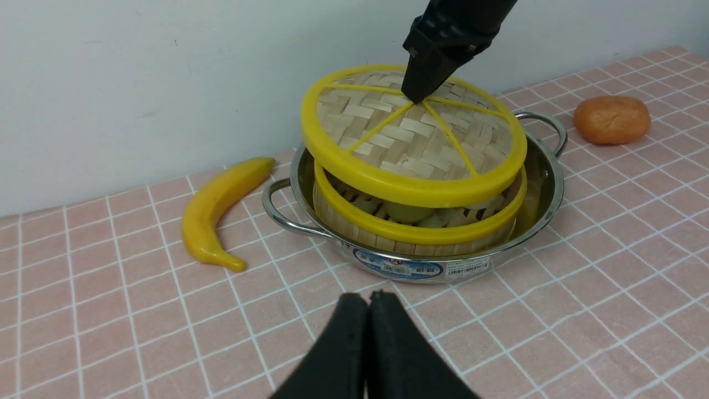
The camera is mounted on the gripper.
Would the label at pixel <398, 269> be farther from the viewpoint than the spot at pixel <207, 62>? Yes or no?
No.
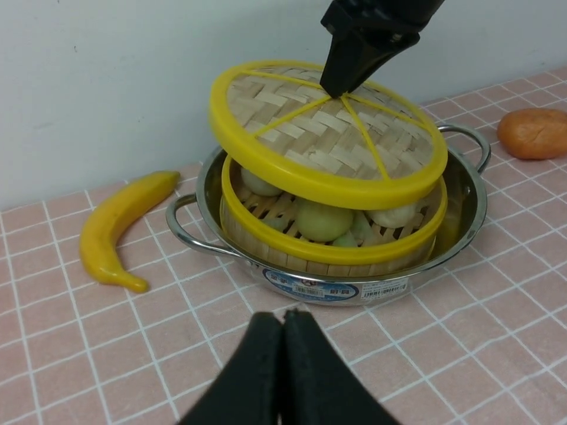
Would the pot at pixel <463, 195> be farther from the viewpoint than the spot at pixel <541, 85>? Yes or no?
No.
